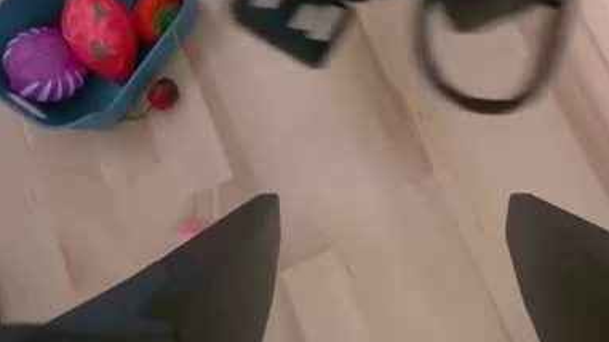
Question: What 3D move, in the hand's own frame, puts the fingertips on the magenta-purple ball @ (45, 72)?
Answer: 22.9 cm to the left; 4.0 cm down; 25.7 cm forward

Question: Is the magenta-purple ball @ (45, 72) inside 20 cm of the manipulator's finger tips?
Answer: no

